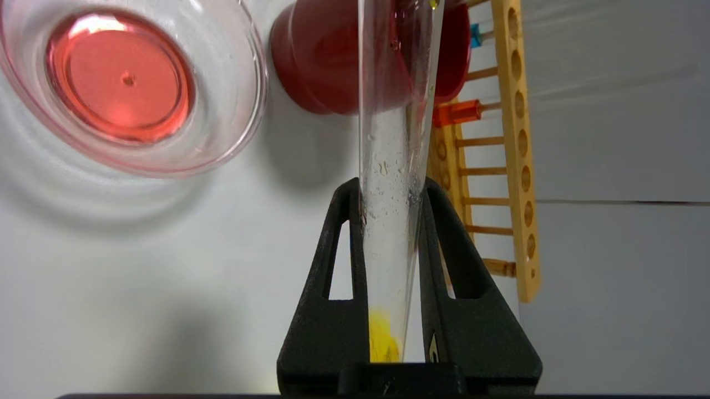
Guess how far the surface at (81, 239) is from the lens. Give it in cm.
The camera is 14.4 cm from the surface at (81, 239).
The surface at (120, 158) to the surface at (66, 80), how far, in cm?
Looks like 3.4 cm.
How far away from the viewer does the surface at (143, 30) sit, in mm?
That's 160 mm.
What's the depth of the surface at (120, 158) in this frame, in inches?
6.1 in.
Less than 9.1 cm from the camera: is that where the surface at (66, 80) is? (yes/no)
no
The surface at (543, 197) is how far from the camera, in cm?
48.1 cm from the camera.
